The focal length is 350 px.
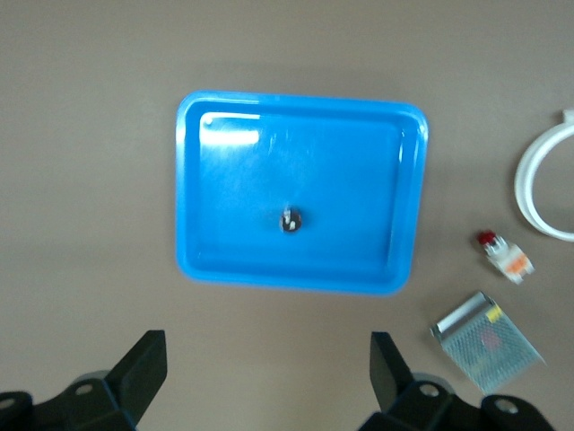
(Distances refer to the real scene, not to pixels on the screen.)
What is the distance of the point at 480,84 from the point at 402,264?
10.47 inches

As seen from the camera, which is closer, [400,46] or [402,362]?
[402,362]

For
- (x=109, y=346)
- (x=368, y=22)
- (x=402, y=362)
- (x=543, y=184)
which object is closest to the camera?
(x=402, y=362)

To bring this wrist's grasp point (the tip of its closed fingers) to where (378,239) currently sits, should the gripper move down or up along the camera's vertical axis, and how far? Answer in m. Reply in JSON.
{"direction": "up", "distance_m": 0.033}

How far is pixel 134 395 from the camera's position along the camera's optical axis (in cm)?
12.2

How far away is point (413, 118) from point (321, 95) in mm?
125

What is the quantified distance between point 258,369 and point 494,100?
532 millimetres

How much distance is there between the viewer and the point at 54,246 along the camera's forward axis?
53.0 centimetres

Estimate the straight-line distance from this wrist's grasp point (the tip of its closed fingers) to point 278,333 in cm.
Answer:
40.3

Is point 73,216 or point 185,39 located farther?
point 73,216

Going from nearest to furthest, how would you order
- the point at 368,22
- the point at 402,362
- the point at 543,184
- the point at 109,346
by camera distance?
the point at 402,362, the point at 368,22, the point at 543,184, the point at 109,346

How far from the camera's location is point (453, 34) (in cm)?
45.6

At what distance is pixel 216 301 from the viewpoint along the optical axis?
541mm

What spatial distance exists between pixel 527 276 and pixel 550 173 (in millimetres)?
154

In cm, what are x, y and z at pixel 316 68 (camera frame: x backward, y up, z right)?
(-46.9, 20.4, 3.6)

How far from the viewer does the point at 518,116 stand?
1.555ft

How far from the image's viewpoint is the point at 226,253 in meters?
0.524

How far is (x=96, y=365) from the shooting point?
0.569m

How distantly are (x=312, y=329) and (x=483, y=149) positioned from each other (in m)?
0.365

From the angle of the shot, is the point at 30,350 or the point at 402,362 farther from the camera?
the point at 30,350

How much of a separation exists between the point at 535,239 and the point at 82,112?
0.682m

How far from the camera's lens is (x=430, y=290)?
0.528m

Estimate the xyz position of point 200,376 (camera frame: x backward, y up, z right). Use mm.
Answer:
(-569, -258, -147)

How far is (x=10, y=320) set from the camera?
55.6 cm

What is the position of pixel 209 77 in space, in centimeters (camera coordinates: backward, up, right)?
(-47.5, 19.4, -11.0)

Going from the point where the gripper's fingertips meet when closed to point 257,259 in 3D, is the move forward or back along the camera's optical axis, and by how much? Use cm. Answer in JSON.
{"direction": "forward", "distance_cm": 36.1}

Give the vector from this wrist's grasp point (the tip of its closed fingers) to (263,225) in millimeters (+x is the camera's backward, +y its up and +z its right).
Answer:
(-350, 53, -29)
